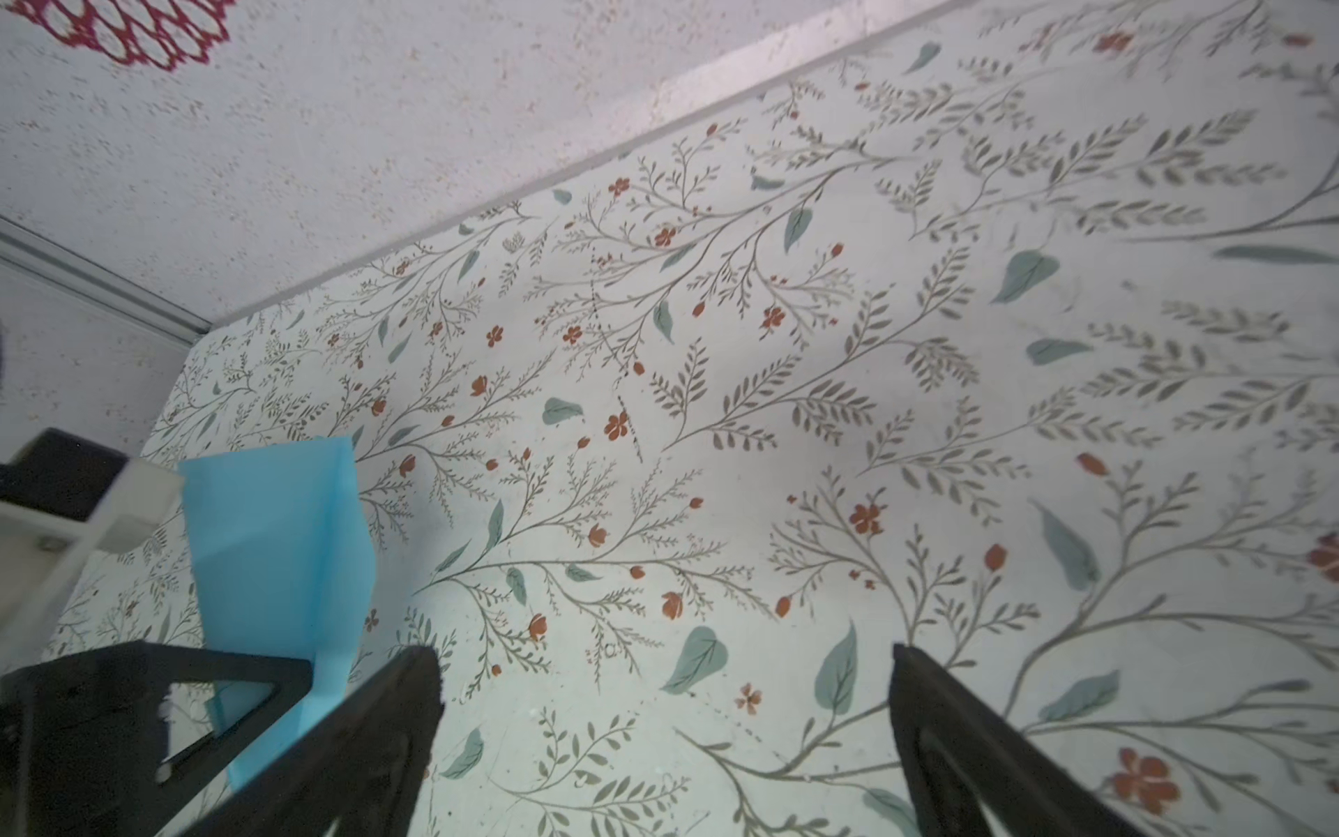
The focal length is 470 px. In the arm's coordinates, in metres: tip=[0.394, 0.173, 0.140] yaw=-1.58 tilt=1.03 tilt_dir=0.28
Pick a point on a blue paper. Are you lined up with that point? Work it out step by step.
Blue paper: pixel (276, 527)
Spot straight below the gripper: (789, 677)
Offset right in the image ≈ -0.234 m
Offset up in the image ≈ 0.064 m
Image right, in the arm's axes = (cos(yaw), sin(yaw)) = (cos(-1.58), sin(-1.58)) = (-0.009, -1.000)
Image up, in the arm's axes = (-sin(yaw), cos(yaw)) = (1.000, -0.009)
Move = offset right * image right + offset up * image up = -0.234 * (-0.009, -1.000) + 0.064 * (1.000, -0.009) = (0.066, 0.233) m
New position = tip + move = (0.394, 0.173) + (0.066, 0.233) = (0.460, 0.406) m
Length of the move = sqrt(0.066^2 + 0.233^2) = 0.242 m
Lined up (within 0.02 m)? 0.242 >= 0.02, so no
